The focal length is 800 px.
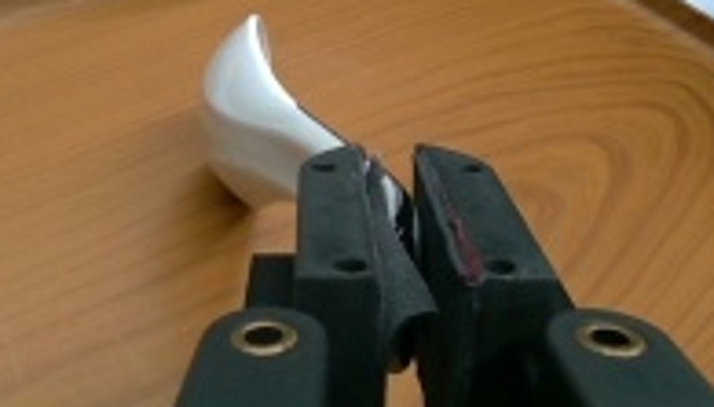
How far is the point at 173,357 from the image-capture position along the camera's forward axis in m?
0.179

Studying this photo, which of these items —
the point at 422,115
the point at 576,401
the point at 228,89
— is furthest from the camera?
the point at 422,115

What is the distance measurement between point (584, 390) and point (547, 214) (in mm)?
202

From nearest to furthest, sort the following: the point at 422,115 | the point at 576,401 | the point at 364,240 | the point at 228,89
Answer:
the point at 576,401
the point at 364,240
the point at 228,89
the point at 422,115

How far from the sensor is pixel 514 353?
8.0cm

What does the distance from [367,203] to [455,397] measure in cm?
2.8

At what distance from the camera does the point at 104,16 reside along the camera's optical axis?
0.276 m

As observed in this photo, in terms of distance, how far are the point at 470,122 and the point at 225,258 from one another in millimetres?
124

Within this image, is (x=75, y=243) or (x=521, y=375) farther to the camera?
(x=75, y=243)

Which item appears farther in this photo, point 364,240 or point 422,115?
point 422,115

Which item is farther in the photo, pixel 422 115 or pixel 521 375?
pixel 422 115

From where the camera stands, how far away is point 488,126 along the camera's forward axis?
0.974 ft

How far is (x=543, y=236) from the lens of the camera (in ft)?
0.832

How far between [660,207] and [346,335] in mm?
236

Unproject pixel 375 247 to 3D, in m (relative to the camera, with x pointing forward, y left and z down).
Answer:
(0.088, -0.002, 0.005)

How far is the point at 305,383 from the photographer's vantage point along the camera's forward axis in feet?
0.220

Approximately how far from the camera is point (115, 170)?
219mm

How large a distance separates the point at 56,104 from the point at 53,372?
96mm

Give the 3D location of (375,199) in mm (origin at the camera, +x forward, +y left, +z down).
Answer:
(106, -2, -1)

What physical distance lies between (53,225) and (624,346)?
0.526 ft

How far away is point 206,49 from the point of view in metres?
0.279

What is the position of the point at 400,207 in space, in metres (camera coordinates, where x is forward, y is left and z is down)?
(0.112, -0.006, 0.000)

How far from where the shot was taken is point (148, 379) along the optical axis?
0.173 meters
